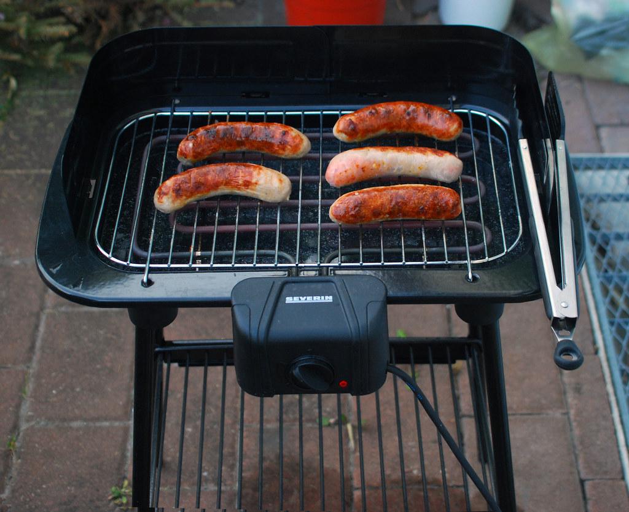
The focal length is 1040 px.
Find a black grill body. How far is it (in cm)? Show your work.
Position in the image: (312, 102)
Endpoints: (51, 181), (546, 147)
Size in the image = √((546 - 51)² + (181 - 147)²) = 496 px
Real size ≈ 50.6 cm
Depth = focal length · real size / size in the image = 1040 · 50.6 / 496 = 106.1 cm
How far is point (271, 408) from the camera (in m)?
1.44
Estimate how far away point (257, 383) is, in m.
0.94
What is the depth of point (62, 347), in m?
1.52
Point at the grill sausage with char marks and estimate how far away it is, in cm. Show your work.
Position in the image: (222, 184)
Endpoints: (155, 190), (289, 179)
Size in the image = √((289 - 155)² + (190 - 179)²) = 134 px
Real size ≈ 13.2 cm
Depth = focal length · real size / size in the image = 1040 · 13.2 / 134 = 102.4 cm
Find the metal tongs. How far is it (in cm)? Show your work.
Position in the image: (543, 258)
Endpoints: (548, 75), (566, 369)
Size in the image = √((566 - 548)² + (369 - 75)²) = 295 px
Real size ≈ 26.4 cm
Depth = focal length · real size / size in the image = 1040 · 26.4 / 295 = 93.1 cm
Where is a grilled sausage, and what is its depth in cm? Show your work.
Position in the image: (392, 164)
Endpoints: (328, 167), (462, 162)
Size in the image = √((462 - 328)² + (167 - 162)²) = 134 px
Real size ≈ 13.5 cm
Depth = focal length · real size / size in the image = 1040 · 13.5 / 134 = 104.8 cm
